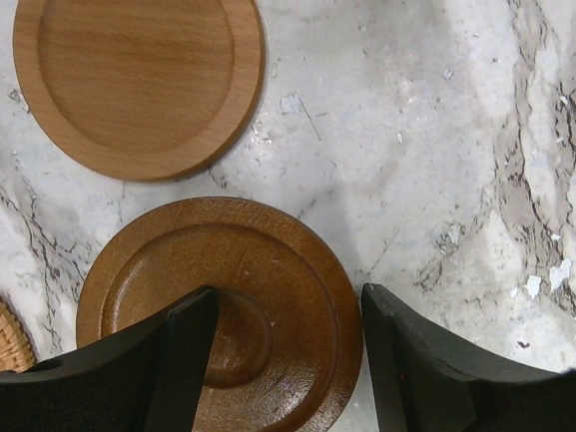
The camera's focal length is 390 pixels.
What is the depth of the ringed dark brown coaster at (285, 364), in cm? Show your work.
Real size ≈ 10.6 cm
Edge pixels: (135, 221), (325, 431)
Size in the image = sqrt((325 - 135)^2 + (431 - 221)^2) = 283 px
Depth = focal length * real size / size in the image = 390 * 10.6 / 283 = 14.6 cm
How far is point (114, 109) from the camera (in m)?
0.141
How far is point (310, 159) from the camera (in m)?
0.148
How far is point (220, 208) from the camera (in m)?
0.142
